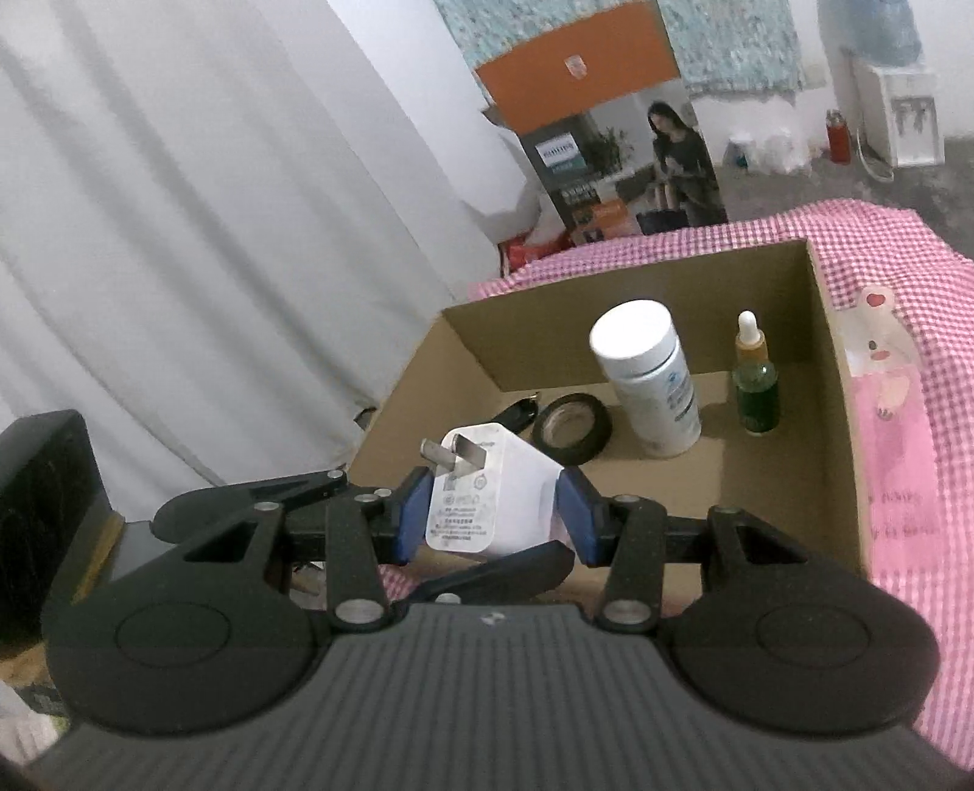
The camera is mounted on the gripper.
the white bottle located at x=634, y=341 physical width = 0.048 metres
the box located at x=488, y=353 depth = 0.419 metres
